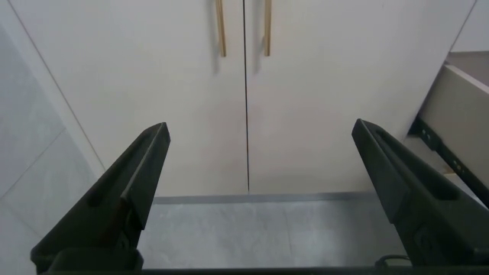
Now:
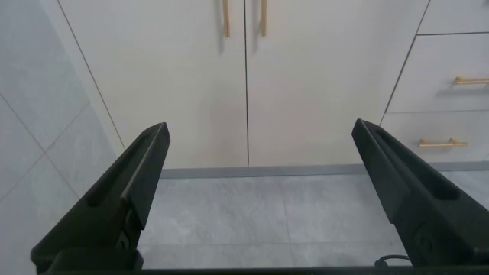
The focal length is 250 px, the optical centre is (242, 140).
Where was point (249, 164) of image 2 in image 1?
[249, 191]
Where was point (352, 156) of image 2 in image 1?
[366, 183]
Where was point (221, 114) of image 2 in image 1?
[218, 141]
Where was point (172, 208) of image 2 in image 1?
[163, 241]
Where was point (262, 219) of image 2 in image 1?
[264, 254]
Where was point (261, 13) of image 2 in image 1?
[265, 28]
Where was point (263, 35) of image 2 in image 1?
[266, 55]
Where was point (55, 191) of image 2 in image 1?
[14, 243]
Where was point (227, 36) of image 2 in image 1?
[223, 56]
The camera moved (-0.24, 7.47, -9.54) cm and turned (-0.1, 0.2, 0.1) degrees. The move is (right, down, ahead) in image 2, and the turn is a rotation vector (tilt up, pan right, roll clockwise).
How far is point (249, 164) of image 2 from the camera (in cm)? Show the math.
Same point in image 1: (249, 191)
Lens distortion: small
With the camera's turn undone = (249, 191) rotated by (0.1, -0.2, -0.1) degrees = (248, 191)
Parallax in y = 191 - 164 = 27 px
Pixels from centre = 191 - 140 = 51 px
Depth = (focal length * move down - pixels from centre * move ahead) / parallax = (250 * 7.47 - 51 * (-9.54)) / 27 = (1867.5 - (-486.54)) / 27 = 2354.04 / 27 = 87.2 cm
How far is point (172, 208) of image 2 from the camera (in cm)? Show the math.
Same point in image 1: (163, 241)
Lens distortion: small
With the camera's turn undone = (163, 241) rotated by (0.1, -0.2, -0.1) degrees = (162, 241)
Parallax in y = 241 - 208 = 33 px
Pixels from centre = 241 - 140 = 101 px
Depth = (focal length * move down - pixels from centre * move ahead) / parallax = (250 * 7.47 - 101 * (-9.54)) / 33 = (1867.5 - (-963.54)) / 33 = 2831.04 / 33 = 85.8 cm
